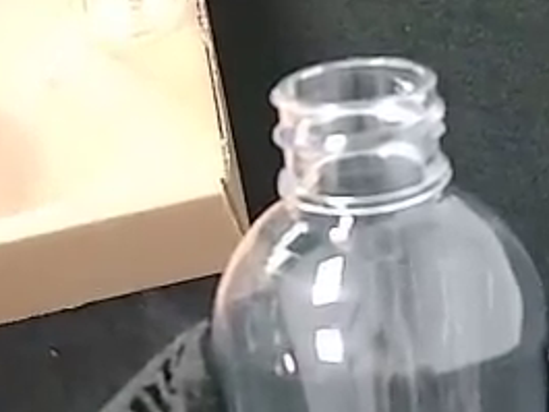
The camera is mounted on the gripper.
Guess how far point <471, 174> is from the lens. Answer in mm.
Approximately 275 millimetres
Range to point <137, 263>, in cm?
Approximately 26.4 centimetres
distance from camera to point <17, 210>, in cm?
Approximately 29.5 centimetres
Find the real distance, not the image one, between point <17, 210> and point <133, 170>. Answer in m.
Approximately 0.035 metres
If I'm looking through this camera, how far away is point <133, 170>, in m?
Approximately 0.295 metres
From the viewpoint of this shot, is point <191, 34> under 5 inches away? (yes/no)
No
